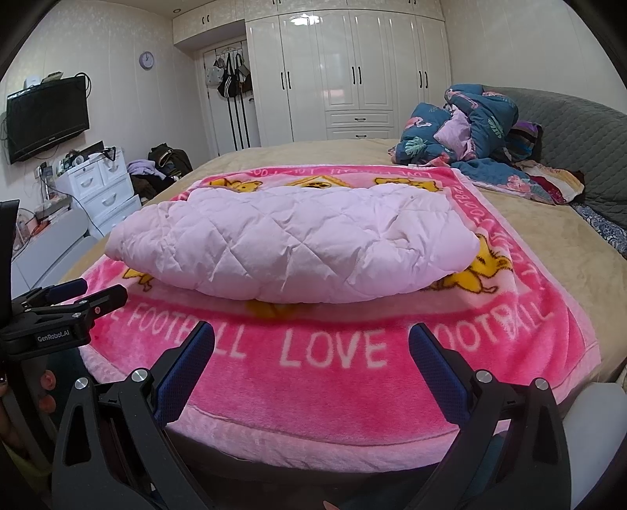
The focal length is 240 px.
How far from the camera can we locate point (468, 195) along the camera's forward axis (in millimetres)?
605

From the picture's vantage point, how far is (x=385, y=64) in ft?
6.49

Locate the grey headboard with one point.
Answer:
[579,130]

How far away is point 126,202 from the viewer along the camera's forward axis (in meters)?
1.35

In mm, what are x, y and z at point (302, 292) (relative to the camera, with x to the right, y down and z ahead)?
(-11, 42, 283)

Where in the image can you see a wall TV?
(47,117)

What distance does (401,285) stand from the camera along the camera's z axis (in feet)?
0.84

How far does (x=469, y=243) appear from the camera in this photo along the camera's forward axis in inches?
8.98

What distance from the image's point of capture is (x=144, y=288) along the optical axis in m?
0.37

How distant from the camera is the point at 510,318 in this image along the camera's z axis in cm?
21.3

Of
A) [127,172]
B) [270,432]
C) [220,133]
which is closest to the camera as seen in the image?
[270,432]

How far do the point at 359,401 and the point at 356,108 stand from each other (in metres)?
2.87

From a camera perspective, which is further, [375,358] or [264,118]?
[264,118]

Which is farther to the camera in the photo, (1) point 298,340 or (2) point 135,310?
(2) point 135,310

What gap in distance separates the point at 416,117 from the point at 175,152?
222.3cm

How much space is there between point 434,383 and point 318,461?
0.16 metres

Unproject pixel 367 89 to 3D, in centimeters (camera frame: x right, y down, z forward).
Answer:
(63.6, -190.6, 219.2)

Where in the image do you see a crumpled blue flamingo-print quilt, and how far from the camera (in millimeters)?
(474, 130), 813 millimeters

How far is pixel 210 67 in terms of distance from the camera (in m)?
2.43

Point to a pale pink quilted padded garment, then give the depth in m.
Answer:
(290, 246), 0.283 m

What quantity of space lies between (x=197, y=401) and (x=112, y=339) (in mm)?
205
